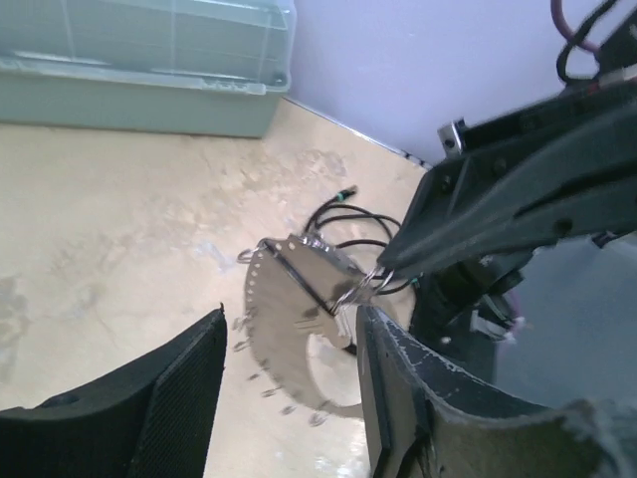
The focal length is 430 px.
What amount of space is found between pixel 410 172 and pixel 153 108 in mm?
421

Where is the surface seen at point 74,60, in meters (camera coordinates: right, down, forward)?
(-0.287, -0.210, 0.500)

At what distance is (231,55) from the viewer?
0.54 meters

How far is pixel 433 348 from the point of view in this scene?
542mm

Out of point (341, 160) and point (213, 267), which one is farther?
point (341, 160)

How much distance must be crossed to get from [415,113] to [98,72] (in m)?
0.50

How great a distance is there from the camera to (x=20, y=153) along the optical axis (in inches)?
21.49

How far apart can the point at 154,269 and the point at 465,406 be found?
0.49 metres

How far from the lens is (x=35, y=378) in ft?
1.34

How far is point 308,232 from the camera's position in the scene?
595 millimetres

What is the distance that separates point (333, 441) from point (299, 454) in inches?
1.59

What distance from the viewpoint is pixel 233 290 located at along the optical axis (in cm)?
52.2

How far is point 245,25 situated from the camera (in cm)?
51.3

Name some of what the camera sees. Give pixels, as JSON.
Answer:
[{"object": "keyring", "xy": [295, 319]}]

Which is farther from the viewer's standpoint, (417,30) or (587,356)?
(417,30)

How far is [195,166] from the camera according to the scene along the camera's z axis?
61.5 centimetres

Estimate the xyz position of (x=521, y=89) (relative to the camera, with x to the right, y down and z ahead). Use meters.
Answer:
(0.317, -0.235, 0.666)

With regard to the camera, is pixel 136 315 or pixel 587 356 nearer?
pixel 136 315
